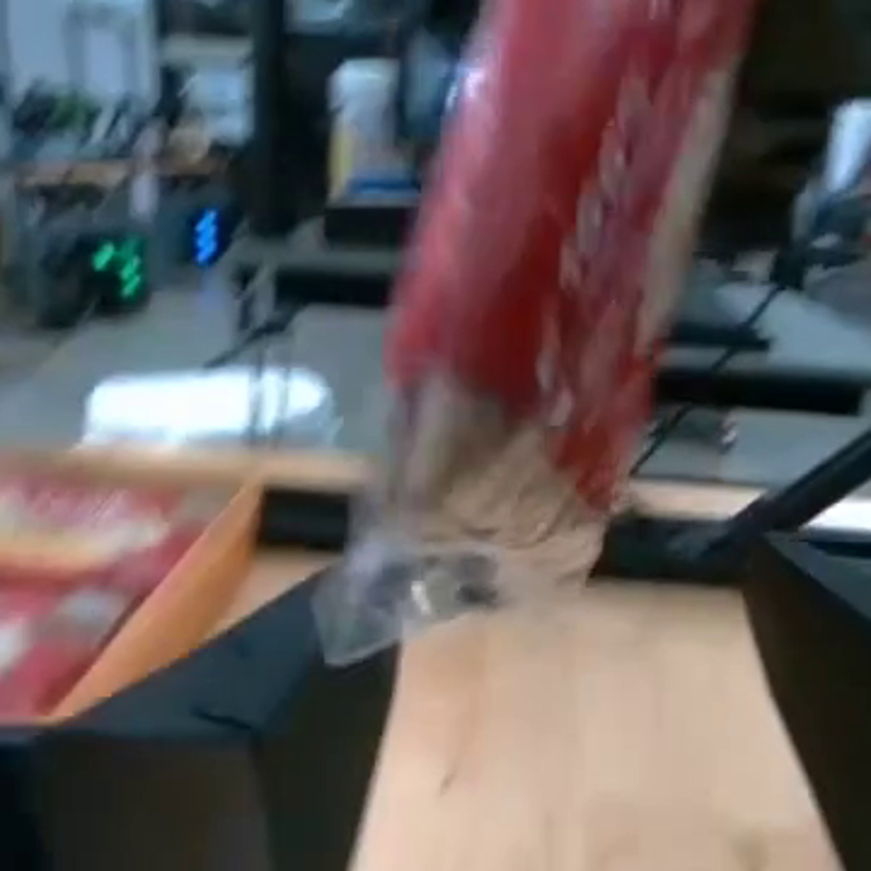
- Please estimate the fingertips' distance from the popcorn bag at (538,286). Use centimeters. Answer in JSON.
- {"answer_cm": 4.3}
